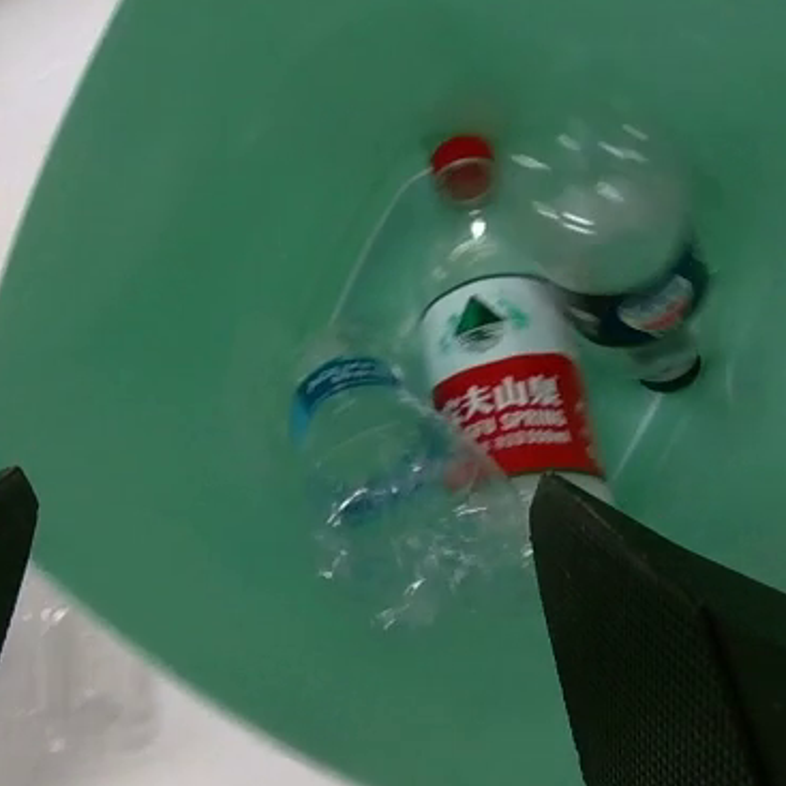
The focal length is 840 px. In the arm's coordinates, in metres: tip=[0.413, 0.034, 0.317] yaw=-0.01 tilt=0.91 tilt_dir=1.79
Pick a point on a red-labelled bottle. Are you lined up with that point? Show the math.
Red-labelled bottle: at (497, 393)
Spot straight below the gripper: (409, 441)
Error right in the picture ≈ 0.025 m
Error up in the picture ≈ 0.015 m
Picture right, in the arm's axes = (cos(yaw), sin(yaw)) = (cos(-0.01), sin(-0.01)) = (1.000, -0.010)
Picture up, in the arm's axes = (-sin(yaw), cos(yaw)) = (0.010, 1.000)
Move = error right * picture right + error up * picture up = 0.025 * (1.000, -0.010) + 0.015 * (0.010, 1.000) = (0.025, 0.015) m
Goal = tip + move = (0.413, 0.034) + (0.025, 0.015) = (0.438, 0.049) m
Distance to move = sqrt(0.025^2 + 0.015^2) = 0.029 m
Lined up (within 0.02 m)? 0.029 >= 0.02, so no
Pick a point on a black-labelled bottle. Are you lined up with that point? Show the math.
Black-labelled bottle: at (630, 285)
Spot straight below the gripper: (409, 441)
Error right in the picture ≈ 0.072 m
Error up in the picture ≈ 0.056 m
Picture right, in the arm's axes = (cos(yaw), sin(yaw)) = (cos(-0.01), sin(-0.01)) = (1.000, -0.010)
Picture up, in the arm's axes = (-sin(yaw), cos(yaw)) = (0.010, 1.000)
Move = error right * picture right + error up * picture up = 0.072 * (1.000, -0.010) + 0.056 * (0.010, 1.000) = (0.073, 0.055) m
Goal = tip + move = (0.413, 0.034) + (0.073, 0.055) = (0.486, 0.089) m
Distance to move = sqrt(0.073^2 + 0.055^2) = 0.091 m
Lined up (within 0.02 m)? 0.091 >= 0.02, so no
